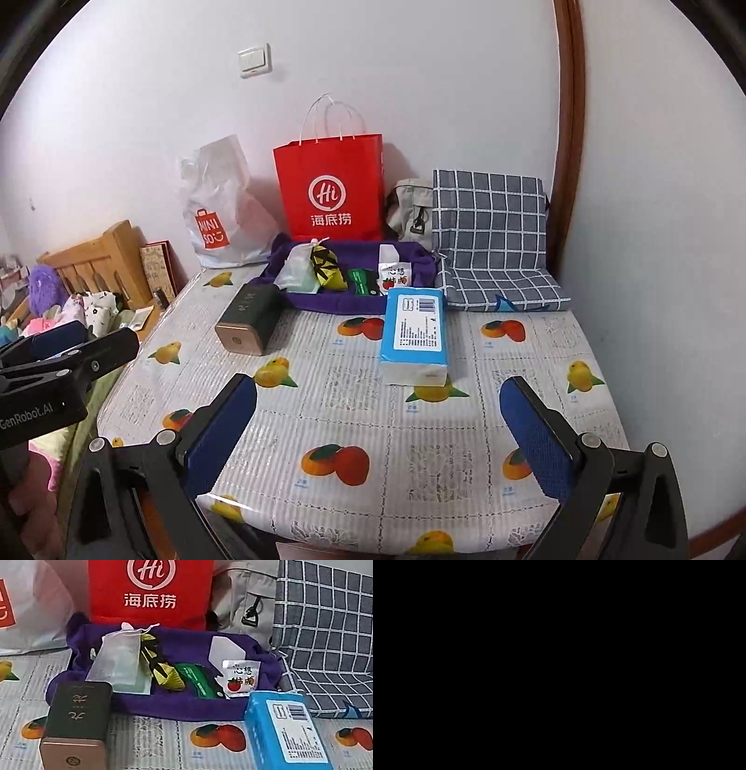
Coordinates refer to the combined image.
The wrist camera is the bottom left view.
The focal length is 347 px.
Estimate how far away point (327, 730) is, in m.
0.52
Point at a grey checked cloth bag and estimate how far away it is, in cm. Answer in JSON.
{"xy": [329, 636], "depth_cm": 61.3}
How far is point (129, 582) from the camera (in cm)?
60.0
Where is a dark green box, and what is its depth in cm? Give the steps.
Pixel: (77, 729)
Edges: (44, 728), (107, 731)
Size in the image = √((107 − 44)² + (731 − 728)²) = 63 px
Real size ≈ 7.7 cm
Distance = focal length × real size ÷ size in the image = 347 × 7.7 ÷ 63 = 42.4 cm
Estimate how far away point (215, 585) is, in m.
0.69
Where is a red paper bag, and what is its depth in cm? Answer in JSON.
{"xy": [151, 563], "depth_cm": 57.6}
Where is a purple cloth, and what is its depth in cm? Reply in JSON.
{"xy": [82, 640], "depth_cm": 61.4}
